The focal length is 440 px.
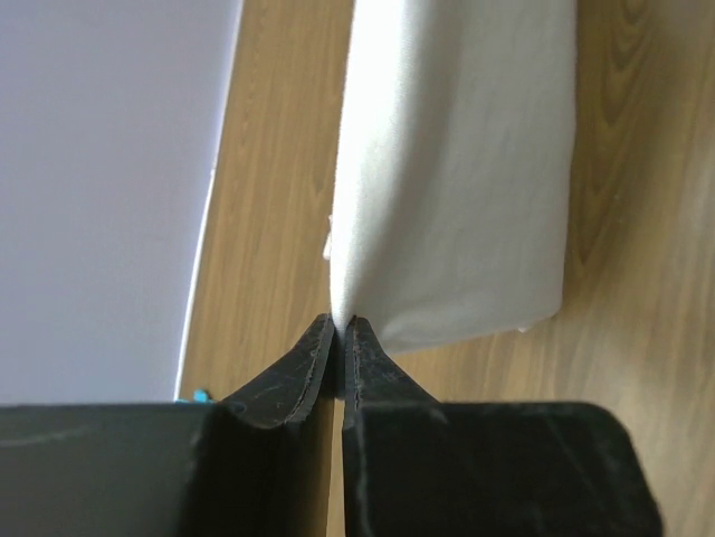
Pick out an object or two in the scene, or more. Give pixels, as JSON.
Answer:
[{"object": "cloth", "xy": [458, 168]}]

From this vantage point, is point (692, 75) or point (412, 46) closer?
point (412, 46)

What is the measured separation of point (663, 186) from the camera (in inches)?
10.19

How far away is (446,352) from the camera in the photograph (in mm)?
351

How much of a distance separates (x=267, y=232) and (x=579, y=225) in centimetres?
35.4

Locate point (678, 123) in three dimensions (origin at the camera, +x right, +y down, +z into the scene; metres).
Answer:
(0.188, -0.089, 0.256)

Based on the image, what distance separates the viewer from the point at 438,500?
3.0 cm

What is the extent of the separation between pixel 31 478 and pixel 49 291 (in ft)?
2.037

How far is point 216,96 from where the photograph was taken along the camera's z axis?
0.635 m

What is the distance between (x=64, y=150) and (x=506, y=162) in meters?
0.537

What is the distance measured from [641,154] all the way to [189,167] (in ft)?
1.837

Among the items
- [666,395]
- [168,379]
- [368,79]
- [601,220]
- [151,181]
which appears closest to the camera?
[368,79]

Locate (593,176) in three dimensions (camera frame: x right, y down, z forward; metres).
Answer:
(0.154, -0.065, 0.286)

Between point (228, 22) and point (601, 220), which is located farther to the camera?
point (228, 22)

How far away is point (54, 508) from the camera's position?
0.030 meters

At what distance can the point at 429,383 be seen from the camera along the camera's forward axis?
358 mm

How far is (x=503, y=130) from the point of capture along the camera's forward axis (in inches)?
7.78

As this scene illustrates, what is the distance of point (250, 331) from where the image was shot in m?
0.538
